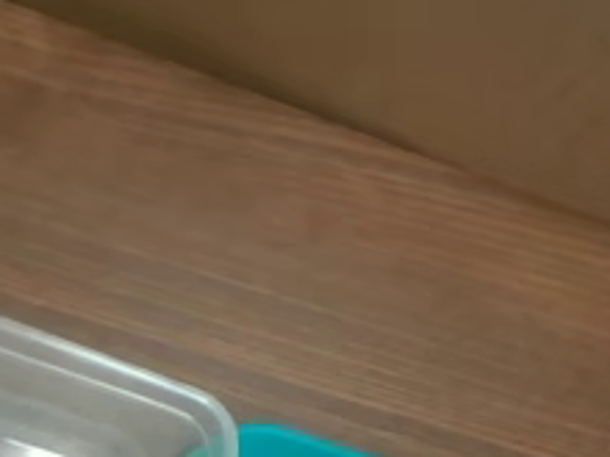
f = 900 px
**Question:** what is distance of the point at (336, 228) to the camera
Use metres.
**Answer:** 0.507m.

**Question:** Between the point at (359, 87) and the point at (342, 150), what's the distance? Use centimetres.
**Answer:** 3.9cm.

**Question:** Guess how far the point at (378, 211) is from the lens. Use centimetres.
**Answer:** 52.4cm.

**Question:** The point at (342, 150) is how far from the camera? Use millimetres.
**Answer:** 533mm.

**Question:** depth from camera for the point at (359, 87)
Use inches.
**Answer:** 20.2in.

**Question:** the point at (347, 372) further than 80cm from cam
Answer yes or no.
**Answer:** No.

